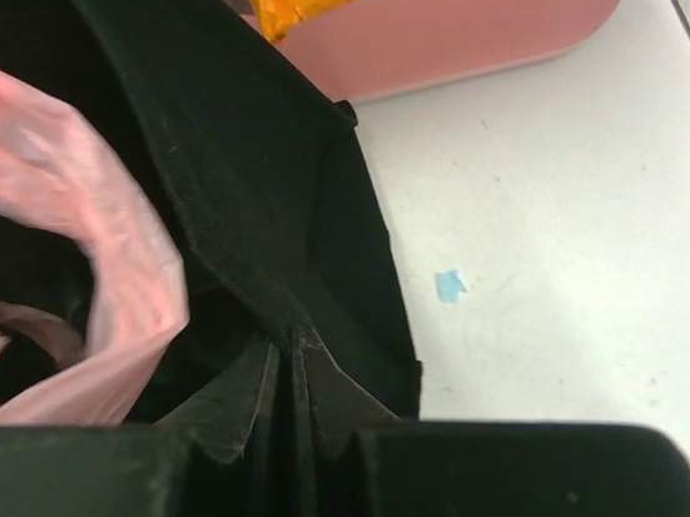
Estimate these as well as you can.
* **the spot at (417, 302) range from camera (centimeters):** 45.2
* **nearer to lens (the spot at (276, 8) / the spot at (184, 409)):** spot at (184, 409)
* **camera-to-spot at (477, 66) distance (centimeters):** 45.6
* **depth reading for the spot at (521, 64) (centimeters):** 48.5
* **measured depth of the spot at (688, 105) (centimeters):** 50.8
